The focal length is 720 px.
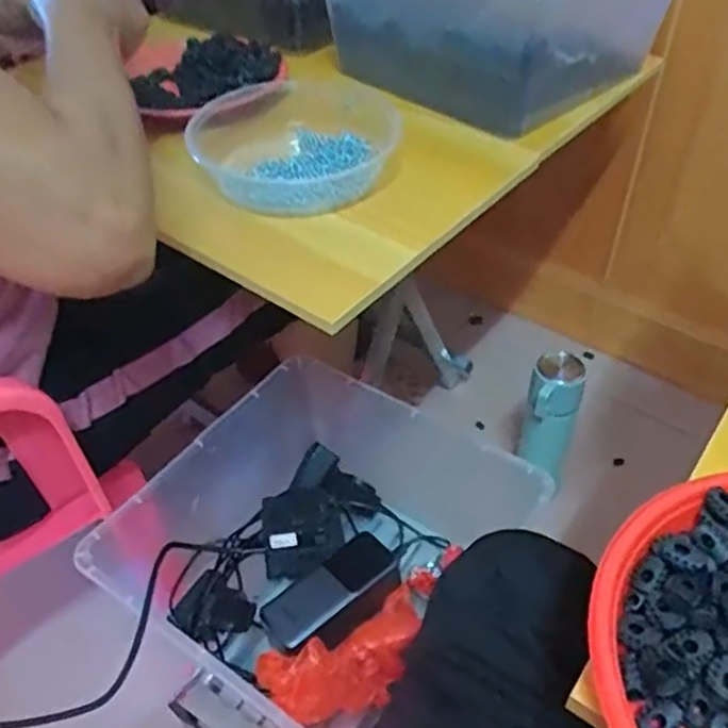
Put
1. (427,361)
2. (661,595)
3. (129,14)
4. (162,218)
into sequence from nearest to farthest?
(661,595), (129,14), (162,218), (427,361)

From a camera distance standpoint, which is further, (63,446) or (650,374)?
(650,374)

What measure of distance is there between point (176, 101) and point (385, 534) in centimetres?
52.0

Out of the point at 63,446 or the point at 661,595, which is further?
the point at 63,446

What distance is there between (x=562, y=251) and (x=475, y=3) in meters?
0.616

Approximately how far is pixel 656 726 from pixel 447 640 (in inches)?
6.04

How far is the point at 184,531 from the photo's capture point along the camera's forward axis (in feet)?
2.265

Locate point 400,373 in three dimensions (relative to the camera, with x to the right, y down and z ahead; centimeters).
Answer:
(5.6, 1.4, 110.5)

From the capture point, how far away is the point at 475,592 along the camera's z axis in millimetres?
478

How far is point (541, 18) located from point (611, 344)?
0.754 m

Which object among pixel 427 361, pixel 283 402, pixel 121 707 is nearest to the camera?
pixel 283 402

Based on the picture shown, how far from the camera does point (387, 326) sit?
0.934 metres

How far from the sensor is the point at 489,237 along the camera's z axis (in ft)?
4.275

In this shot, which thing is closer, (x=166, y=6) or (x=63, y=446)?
(x=63, y=446)

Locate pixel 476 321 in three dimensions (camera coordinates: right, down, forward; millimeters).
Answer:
(221, -83, 1424)

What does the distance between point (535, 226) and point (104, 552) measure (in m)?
0.950

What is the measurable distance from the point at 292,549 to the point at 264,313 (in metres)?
0.231

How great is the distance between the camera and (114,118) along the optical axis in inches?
15.58

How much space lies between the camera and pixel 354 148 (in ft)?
2.243

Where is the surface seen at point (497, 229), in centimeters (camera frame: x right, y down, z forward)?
(23.8, -24.0, 129.0)

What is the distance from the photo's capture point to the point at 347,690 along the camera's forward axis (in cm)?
60.5

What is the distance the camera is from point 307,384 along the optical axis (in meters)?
0.742

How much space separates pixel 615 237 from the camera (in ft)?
3.765
